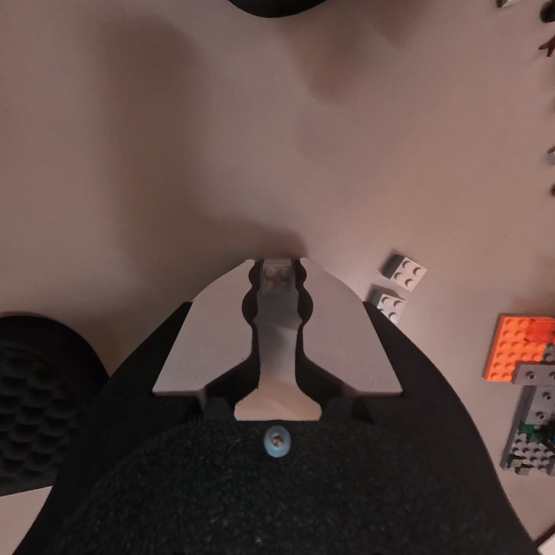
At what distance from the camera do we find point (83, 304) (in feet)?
0.503

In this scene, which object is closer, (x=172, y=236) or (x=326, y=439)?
(x=326, y=439)

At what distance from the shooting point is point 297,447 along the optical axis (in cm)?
4.9

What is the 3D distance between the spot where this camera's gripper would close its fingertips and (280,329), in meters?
0.046

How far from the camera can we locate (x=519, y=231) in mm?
141

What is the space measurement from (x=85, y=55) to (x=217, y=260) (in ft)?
0.405

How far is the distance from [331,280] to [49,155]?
0.560 feet

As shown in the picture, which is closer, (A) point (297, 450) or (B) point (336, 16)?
(A) point (297, 450)

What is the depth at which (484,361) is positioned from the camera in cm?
16.3

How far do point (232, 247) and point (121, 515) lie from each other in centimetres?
12.0

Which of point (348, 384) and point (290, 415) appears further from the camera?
point (290, 415)

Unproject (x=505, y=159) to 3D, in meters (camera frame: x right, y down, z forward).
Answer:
(0.129, -0.067, 0.132)

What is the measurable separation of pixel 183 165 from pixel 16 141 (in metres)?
0.092

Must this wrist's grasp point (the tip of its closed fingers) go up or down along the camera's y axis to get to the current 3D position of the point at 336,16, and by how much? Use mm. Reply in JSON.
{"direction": "up", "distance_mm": 122}

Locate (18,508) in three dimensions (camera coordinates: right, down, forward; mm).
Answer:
(-218, 195, 196)

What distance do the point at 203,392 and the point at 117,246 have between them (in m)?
0.124

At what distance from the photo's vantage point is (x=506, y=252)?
0.474 ft

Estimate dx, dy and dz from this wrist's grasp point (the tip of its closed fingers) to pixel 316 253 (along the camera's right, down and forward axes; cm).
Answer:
(2.4, -0.6, 0.2)

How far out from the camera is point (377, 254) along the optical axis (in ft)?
0.477

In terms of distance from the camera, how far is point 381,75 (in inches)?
4.81

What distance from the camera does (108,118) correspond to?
12.7cm

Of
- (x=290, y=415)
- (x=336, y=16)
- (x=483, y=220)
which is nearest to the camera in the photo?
(x=336, y=16)

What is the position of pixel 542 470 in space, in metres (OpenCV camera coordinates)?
(0.204, 0.149, 0.179)

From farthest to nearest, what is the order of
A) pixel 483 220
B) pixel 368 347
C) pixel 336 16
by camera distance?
pixel 483 220 > pixel 336 16 > pixel 368 347

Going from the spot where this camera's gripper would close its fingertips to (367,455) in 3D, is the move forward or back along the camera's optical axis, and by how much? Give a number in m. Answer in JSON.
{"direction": "back", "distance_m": 0.097}

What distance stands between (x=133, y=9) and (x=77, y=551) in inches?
7.75

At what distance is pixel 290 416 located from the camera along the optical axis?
175mm
